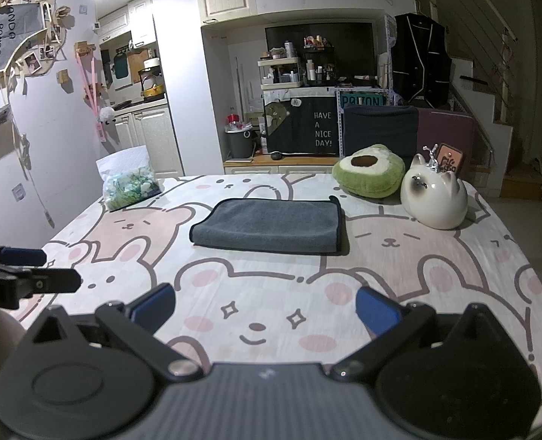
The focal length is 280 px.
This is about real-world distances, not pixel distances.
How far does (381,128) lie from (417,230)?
0.872 m

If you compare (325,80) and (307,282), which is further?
(325,80)

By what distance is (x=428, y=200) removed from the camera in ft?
1.637

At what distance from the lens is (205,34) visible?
1895 millimetres

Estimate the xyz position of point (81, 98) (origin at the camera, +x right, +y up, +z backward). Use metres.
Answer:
(-0.864, 0.565, -0.981)

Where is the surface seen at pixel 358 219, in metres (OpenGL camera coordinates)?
(0.186, 0.002, -0.576)

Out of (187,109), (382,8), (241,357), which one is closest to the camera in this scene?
(241,357)

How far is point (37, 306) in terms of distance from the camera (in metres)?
0.410

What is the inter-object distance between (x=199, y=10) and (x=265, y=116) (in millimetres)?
1087

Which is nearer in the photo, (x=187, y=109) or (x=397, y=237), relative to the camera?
(x=397, y=237)

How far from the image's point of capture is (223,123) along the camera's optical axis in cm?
238.9

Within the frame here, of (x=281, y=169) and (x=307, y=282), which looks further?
(x=281, y=169)

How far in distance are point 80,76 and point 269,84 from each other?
59.06 inches

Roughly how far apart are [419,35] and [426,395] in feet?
7.277

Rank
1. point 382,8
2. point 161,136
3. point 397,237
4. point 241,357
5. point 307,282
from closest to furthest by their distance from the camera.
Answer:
point 241,357 → point 307,282 → point 397,237 → point 382,8 → point 161,136

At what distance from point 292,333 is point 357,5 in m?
2.113

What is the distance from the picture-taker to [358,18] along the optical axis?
70.61 inches

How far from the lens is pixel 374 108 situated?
1.202m

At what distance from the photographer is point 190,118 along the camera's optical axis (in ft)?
7.471

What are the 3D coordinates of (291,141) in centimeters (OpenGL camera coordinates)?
(17.3, 66.7, -231.2)

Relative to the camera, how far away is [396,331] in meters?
0.070

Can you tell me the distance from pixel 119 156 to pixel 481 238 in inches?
38.24

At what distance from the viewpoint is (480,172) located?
74.81 inches
